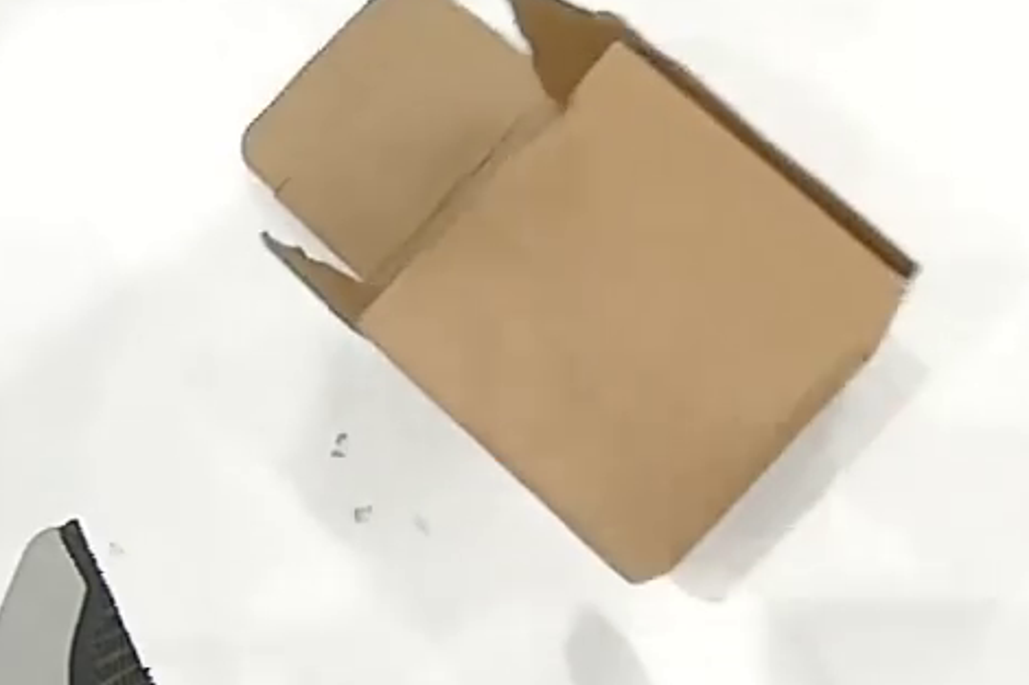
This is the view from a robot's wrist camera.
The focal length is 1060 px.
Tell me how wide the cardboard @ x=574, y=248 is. 8.4 cm
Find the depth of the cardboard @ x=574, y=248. 21.4 cm
